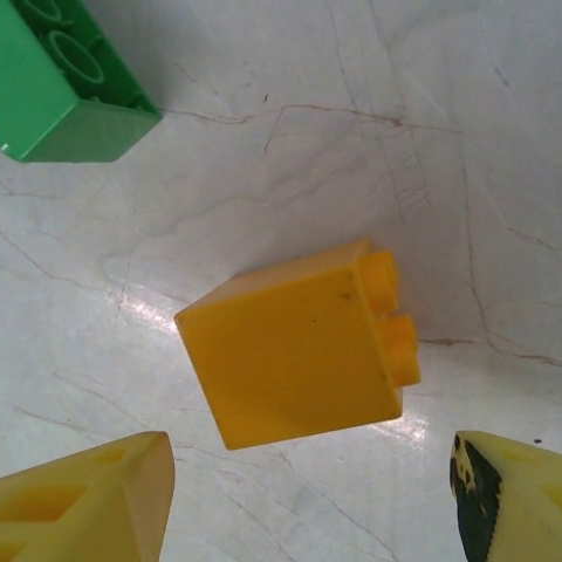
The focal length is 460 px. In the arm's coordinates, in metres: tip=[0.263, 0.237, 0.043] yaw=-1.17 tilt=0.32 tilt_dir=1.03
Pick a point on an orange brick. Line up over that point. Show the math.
Orange brick: at (297, 345)
Where the gripper would land: (311, 454)
Error right in the picture ≈ -0.002 m
Error up in the picture ≈ 0.024 m
Picture right, in the arm's axes = (cos(yaw), sin(yaw)) = (cos(-1.17), sin(-1.17)) = (0.390, -0.921)
Picture up, in the arm's axes = (-sin(yaw), cos(yaw)) = (0.921, 0.390)
Move = error right × picture right + error up × picture up = -0.002 × (0.390, -0.921) + 0.024 × (0.921, 0.390) = (0.021, 0.011) m
Goal = tip + move = (0.263, 0.237) + (0.021, 0.011) = (0.284, 0.248) m
Distance to move = √(0.021² + 0.011²) = 0.024 m
Lined up already (within 0.02 m)? 0.024 ≥ 0.02, so no
